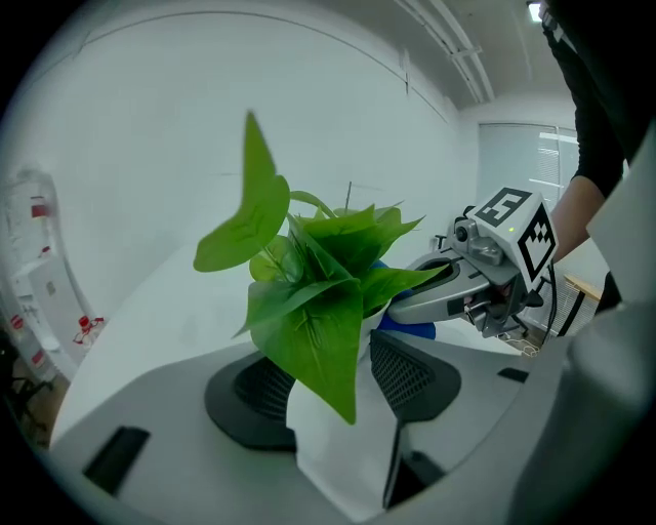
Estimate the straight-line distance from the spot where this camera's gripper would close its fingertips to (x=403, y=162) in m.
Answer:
1.458

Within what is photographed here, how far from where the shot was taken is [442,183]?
1482 mm

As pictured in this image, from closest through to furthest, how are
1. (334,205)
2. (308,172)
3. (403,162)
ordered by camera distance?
(308,172)
(334,205)
(403,162)

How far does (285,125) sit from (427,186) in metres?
1.440

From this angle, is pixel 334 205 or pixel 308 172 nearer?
pixel 308 172

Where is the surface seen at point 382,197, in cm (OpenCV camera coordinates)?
(40.5, -49.4, 109.8)

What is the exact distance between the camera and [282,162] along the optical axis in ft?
2.292

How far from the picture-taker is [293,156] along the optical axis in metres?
0.714

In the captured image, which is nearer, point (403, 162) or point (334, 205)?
point (334, 205)

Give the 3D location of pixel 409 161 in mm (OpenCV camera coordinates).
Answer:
(694, -877, 1123)

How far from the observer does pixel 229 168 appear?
588 mm

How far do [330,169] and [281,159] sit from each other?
0.293 metres

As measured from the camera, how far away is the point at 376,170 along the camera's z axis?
0.993 m

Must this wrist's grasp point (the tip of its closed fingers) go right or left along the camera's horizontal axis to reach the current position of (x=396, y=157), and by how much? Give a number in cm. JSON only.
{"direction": "right", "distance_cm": 52.0}

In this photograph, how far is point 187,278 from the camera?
61.9 centimetres

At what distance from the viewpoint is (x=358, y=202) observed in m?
1.007

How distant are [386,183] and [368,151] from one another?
283 millimetres

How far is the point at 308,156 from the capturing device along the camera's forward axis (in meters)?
0.749

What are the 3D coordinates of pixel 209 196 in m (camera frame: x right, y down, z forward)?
(-0.564, -0.308, 0.587)

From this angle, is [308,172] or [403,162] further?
[403,162]

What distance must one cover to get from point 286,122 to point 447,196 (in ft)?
6.595

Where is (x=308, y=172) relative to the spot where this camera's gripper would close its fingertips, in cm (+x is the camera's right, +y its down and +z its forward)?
(-12.8, -54.7, 67.2)

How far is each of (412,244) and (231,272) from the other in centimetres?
158.0

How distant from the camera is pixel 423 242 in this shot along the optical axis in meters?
1.597

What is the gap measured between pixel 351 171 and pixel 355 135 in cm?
24.8

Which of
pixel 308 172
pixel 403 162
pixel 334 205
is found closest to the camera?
pixel 308 172
